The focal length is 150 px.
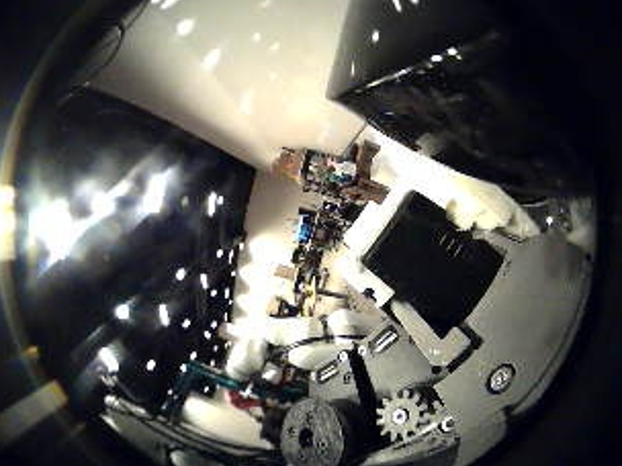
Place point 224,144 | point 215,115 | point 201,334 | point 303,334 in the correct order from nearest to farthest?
point 303,334
point 215,115
point 224,144
point 201,334

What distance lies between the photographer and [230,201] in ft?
16.002

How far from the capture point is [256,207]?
20.089ft

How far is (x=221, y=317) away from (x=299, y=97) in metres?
7.752

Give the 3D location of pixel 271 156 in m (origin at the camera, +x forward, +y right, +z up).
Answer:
(3.303, -0.945, 1.796)

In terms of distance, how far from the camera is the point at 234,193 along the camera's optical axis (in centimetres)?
498.3

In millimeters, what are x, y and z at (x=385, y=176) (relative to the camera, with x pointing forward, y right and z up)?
(1130, 611, 456)

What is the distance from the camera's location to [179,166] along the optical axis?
2474 millimetres

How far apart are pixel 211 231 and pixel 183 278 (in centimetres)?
165.2

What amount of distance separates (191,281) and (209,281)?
3.184 ft

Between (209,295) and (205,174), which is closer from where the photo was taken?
(205,174)

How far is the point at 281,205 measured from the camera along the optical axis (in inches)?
236.65

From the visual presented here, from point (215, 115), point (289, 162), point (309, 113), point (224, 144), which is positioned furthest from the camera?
point (224, 144)

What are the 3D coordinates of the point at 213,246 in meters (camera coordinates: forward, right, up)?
(4.536, -3.180, -0.463)

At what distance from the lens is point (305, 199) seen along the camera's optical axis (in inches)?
232.64

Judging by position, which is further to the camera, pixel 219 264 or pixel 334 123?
pixel 219 264

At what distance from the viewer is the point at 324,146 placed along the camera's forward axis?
1935 mm

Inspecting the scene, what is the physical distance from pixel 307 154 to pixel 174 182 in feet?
9.560

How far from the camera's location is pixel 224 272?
214.63 inches

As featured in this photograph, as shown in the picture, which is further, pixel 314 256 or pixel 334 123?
pixel 314 256

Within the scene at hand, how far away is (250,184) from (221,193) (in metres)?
1.828

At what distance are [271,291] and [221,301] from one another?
2.148 m

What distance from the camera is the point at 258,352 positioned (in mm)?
365
